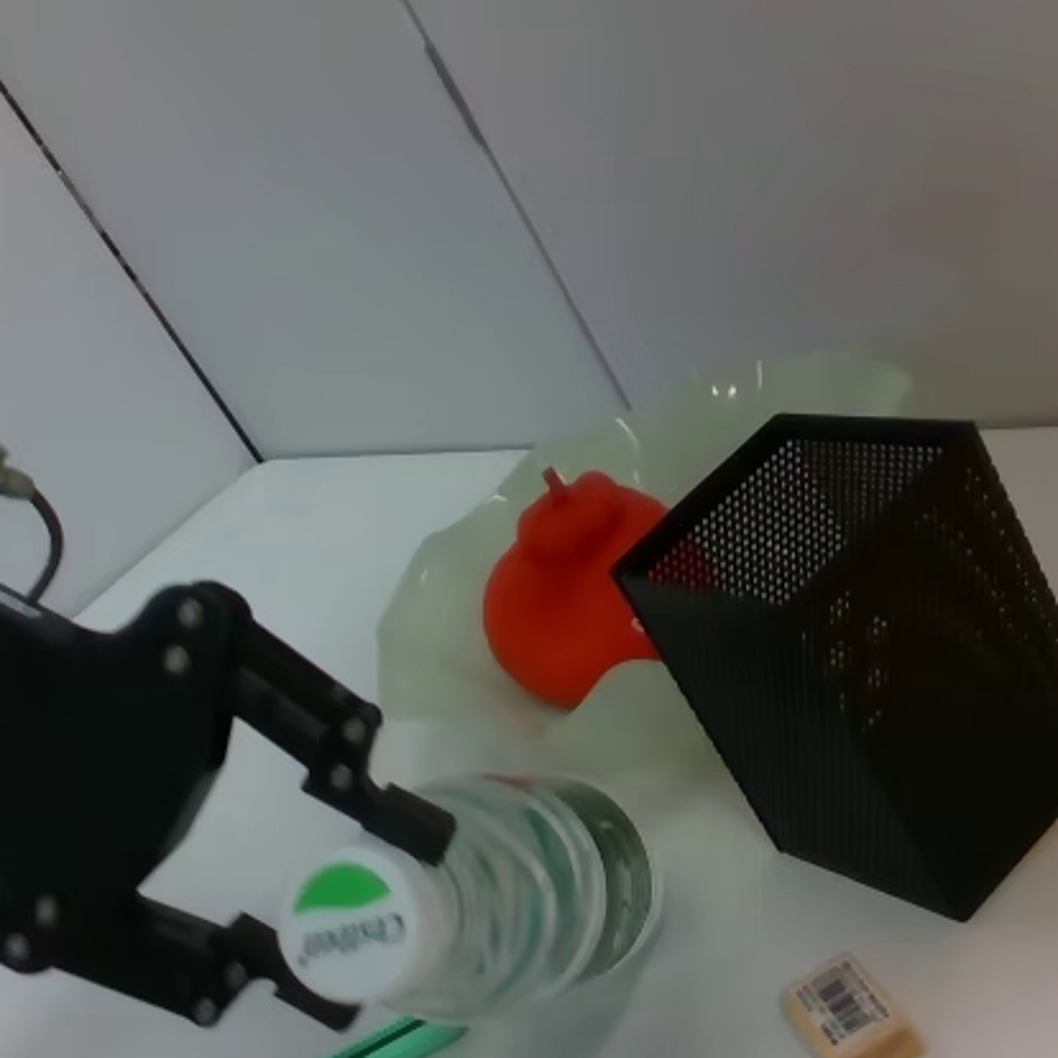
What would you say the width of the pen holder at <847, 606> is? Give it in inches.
3.8 inches
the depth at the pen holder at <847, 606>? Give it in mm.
369 millimetres
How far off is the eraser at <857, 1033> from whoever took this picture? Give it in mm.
379 millimetres
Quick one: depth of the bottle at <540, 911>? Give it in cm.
37.3 centimetres
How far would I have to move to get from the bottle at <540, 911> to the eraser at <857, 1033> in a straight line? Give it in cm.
8.3 centimetres
